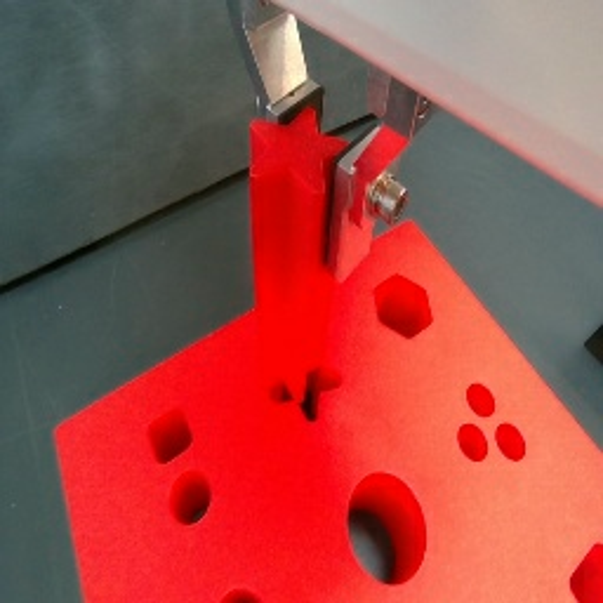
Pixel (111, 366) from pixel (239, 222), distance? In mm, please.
129 mm

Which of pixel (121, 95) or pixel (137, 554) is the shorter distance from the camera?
Pixel (137, 554)

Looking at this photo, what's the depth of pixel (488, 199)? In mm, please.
343 mm

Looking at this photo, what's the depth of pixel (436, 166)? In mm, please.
360 mm

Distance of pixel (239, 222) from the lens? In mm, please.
308 mm

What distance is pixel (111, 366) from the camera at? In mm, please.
242 mm

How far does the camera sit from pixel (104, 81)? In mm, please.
272 mm

